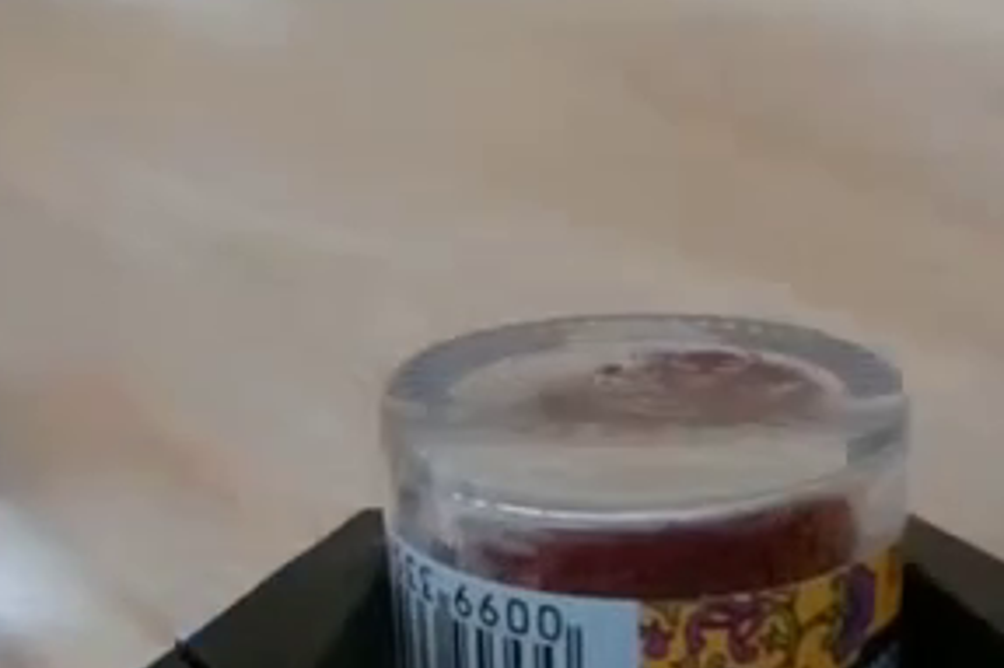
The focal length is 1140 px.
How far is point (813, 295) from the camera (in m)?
0.185
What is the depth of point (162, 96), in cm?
31.2
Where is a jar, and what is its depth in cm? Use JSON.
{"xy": [645, 515], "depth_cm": 7.4}
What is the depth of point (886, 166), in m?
0.177
